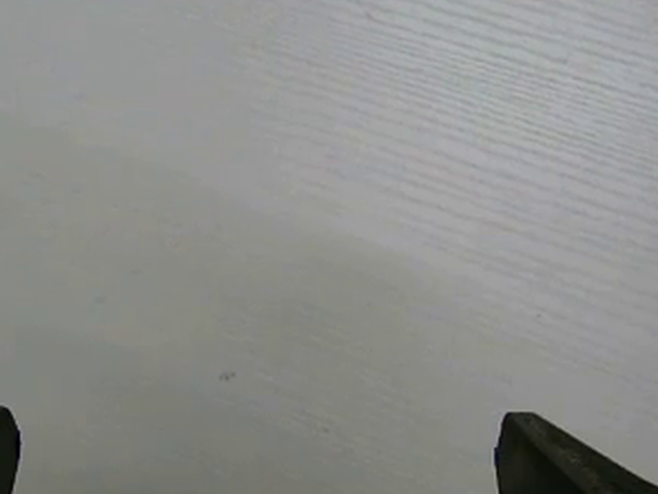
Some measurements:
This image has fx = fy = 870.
<question>From the camera, how far is pixel 632,368?
A) 8.0 cm
B) 55.8 cm
C) 15.3 cm
D) 29.2 cm</question>
<answer>D)</answer>
<question>is pixel 342,167 closer than 70 cm to the camera
A) Yes
B) No</question>
<answer>A)</answer>
<question>Distance of pixel 282,477 from camera < 58 cm?
A) No
B) Yes</question>
<answer>B)</answer>
